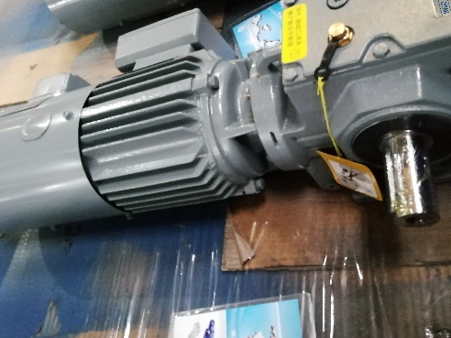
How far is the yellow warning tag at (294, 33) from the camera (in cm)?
50.3
